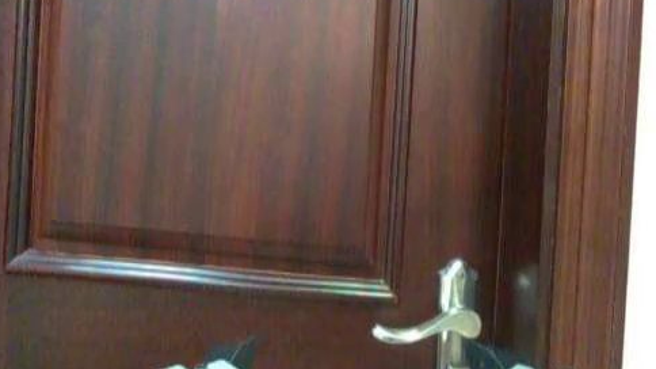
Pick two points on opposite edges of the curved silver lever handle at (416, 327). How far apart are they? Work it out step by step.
True size ≈ 12.2 cm
Endpoints: (373, 331), (479, 322)
Size in the image = √((479 − 373)² + (331 − 322)²) = 106 px
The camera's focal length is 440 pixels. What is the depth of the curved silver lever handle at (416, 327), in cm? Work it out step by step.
Depth = focal length × true size / size in the image = 440 × 12.2 / 106 = 50.6 cm
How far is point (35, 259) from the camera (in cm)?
49.2
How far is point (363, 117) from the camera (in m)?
0.513
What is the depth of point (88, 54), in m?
0.503
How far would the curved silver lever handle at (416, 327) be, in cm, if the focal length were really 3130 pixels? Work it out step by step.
Depth = focal length × true size / size in the image = 3130 × 12.2 / 106 = 360.2 cm
